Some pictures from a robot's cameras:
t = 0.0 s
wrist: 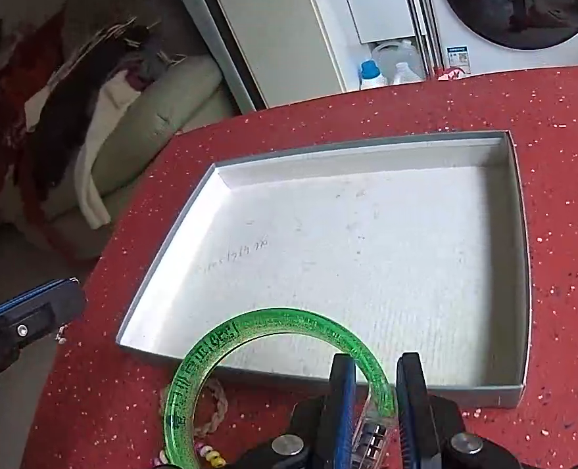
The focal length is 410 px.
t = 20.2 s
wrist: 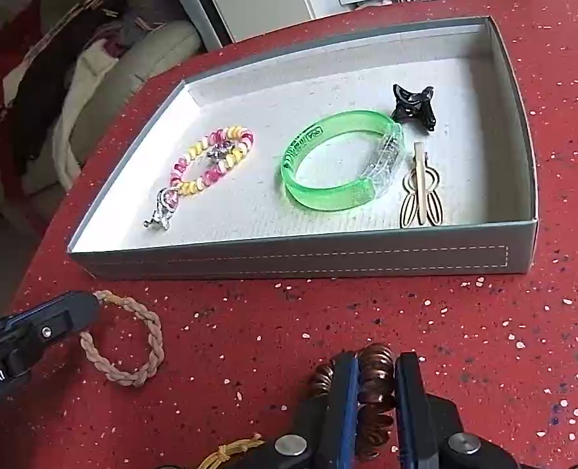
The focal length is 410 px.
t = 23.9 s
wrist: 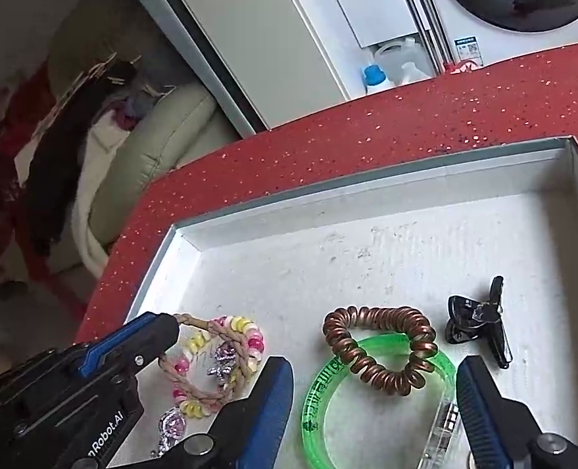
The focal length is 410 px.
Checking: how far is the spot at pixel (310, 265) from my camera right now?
25.2 centimeters.

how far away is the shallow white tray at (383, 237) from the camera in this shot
23.5 centimeters.

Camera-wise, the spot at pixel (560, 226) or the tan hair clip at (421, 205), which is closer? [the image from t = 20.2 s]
The spot at pixel (560, 226).

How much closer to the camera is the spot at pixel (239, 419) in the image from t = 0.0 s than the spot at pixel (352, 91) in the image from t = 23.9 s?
78.9 centimeters.

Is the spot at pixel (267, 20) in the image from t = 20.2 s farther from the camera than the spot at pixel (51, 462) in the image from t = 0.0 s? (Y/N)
Y.

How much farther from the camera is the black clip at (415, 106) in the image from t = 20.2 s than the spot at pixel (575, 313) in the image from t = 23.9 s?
8.8 centimeters.

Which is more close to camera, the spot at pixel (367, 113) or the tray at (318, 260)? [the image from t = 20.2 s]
The tray at (318, 260).

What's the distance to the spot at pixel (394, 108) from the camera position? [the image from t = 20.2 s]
26.3 centimeters.

